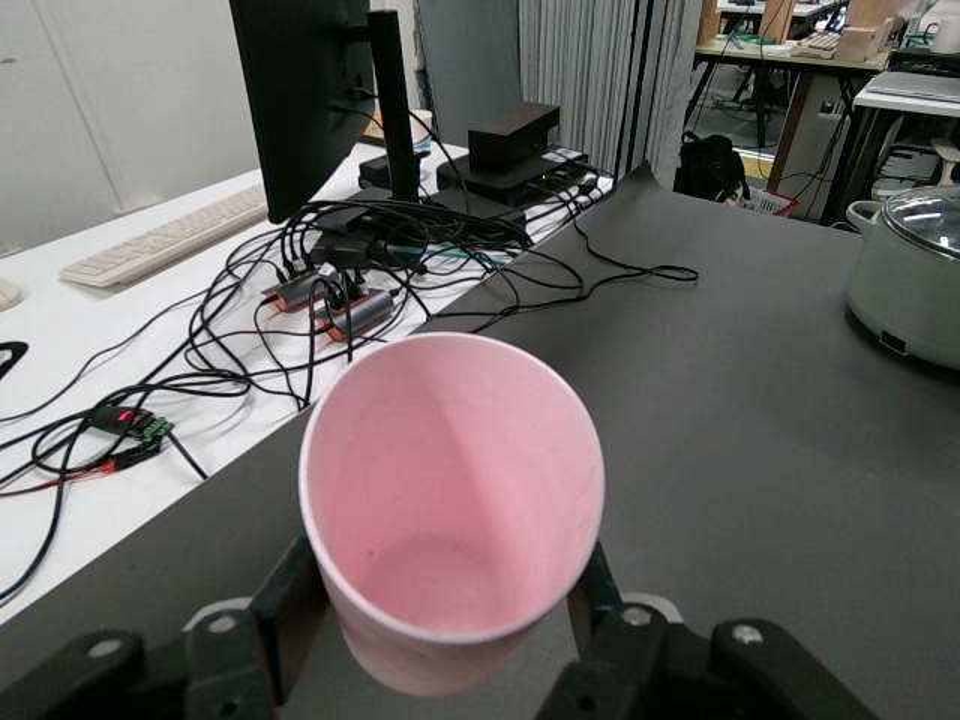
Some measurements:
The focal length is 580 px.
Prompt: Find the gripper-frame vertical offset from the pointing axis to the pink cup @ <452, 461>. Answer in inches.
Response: up by 1.3

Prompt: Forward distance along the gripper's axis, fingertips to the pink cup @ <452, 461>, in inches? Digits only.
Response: 0.6

